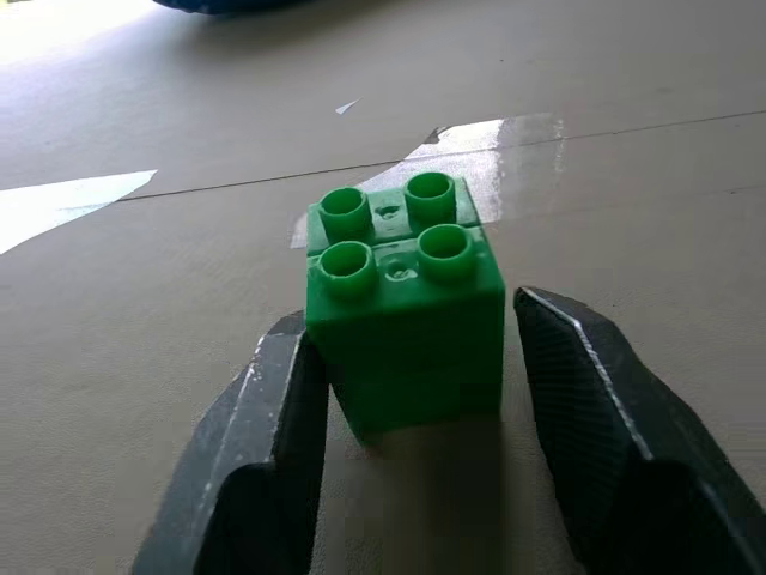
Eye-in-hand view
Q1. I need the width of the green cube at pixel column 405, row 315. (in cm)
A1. 3.1 centimetres wide.

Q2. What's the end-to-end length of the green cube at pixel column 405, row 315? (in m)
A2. Looks like 0.047 metres.

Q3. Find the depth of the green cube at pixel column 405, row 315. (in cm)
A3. About 7.5 centimetres from the camera.

